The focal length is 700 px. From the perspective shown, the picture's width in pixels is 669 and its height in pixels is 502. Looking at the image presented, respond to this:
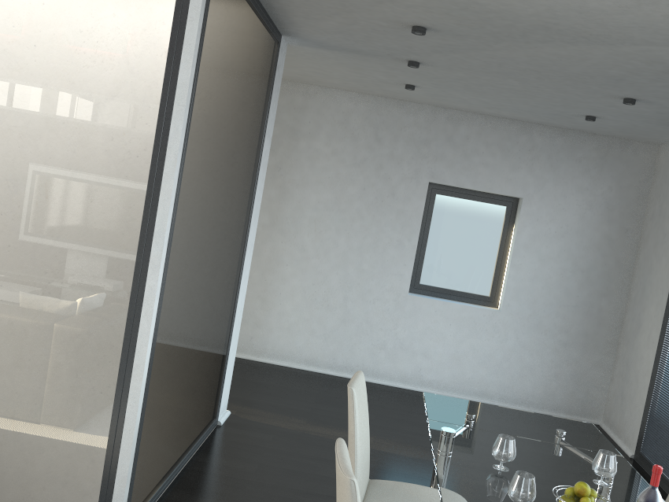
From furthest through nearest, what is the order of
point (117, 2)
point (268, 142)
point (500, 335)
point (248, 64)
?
point (500, 335) > point (268, 142) > point (248, 64) > point (117, 2)

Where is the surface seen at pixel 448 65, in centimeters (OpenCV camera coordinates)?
(76, -124, 466)

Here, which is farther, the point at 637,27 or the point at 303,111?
the point at 303,111

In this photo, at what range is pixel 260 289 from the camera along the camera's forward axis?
267 inches

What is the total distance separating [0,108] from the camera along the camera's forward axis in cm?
302

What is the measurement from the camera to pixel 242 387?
5868mm

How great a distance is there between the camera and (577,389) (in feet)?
21.7

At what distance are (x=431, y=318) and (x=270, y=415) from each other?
6.79 ft

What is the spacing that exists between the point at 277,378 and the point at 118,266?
3.51 meters

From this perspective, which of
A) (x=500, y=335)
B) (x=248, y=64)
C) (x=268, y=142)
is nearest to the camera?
(x=248, y=64)

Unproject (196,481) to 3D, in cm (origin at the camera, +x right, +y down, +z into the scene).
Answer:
(-77, 129, 395)

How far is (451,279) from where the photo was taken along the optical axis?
6.85 meters

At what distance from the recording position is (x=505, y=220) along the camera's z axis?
675cm

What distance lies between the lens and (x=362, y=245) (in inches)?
263

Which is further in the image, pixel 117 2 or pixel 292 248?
pixel 292 248

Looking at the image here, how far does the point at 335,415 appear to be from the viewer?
5.52 m

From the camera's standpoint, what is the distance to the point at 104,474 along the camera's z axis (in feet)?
10.1

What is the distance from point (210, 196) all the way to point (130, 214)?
68 cm

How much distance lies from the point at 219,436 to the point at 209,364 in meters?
0.65

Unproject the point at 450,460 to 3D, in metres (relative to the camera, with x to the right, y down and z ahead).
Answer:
(0.47, 0.85, 2.81)

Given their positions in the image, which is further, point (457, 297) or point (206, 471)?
point (457, 297)

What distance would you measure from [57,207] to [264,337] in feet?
13.0

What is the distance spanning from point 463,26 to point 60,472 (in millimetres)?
2900
